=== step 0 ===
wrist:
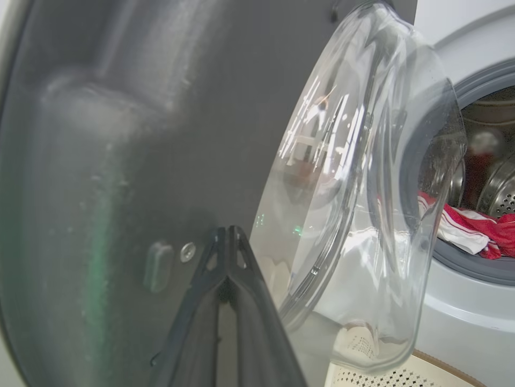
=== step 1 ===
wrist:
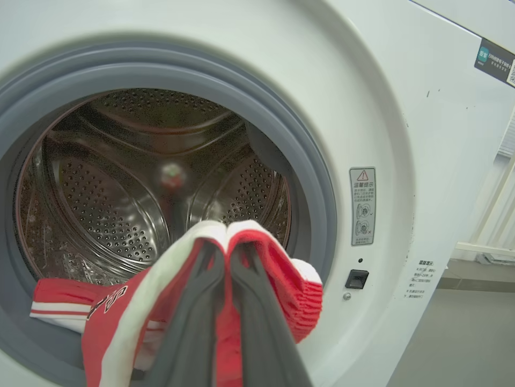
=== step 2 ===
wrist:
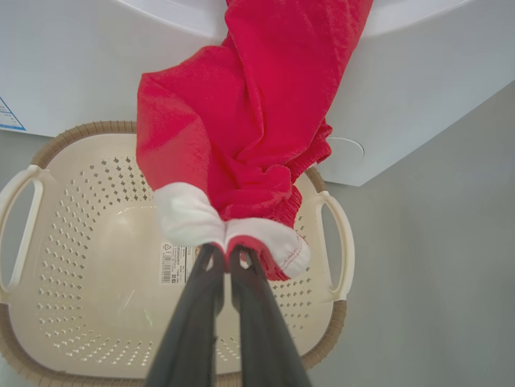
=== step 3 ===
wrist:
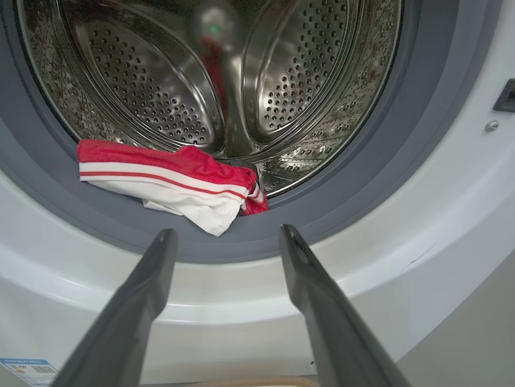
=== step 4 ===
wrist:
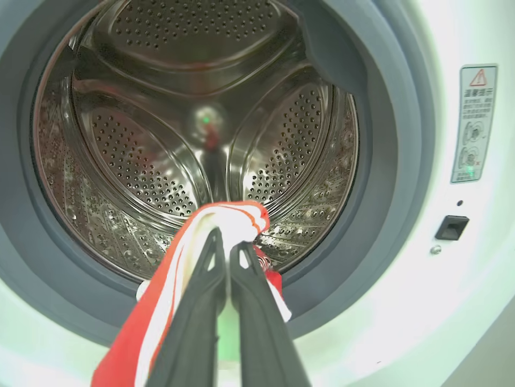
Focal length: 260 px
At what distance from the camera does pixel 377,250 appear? Looks like 20.9 cm.
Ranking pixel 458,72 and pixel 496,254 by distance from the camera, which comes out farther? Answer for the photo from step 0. Pixel 496,254, I'd say.
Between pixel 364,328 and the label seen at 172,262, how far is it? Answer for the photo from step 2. Looks like 27.9 cm.
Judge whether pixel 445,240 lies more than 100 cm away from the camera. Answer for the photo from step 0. no
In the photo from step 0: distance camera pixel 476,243 Close to 44.4 cm.
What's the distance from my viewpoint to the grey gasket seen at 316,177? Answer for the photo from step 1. About 22.4 cm.
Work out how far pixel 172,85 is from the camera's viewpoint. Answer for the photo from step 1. About 16.4 cm from the camera.
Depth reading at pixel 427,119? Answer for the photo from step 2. Around 29.9 cm.
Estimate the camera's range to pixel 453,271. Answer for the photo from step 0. It's about 44.6 cm away.
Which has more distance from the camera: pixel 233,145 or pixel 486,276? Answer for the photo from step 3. I think pixel 233,145.
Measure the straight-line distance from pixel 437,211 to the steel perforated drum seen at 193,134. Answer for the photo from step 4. 35.1 cm or so.
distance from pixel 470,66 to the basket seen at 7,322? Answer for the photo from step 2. About 42.4 cm.
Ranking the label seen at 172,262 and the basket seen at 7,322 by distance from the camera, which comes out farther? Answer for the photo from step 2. The label is further.
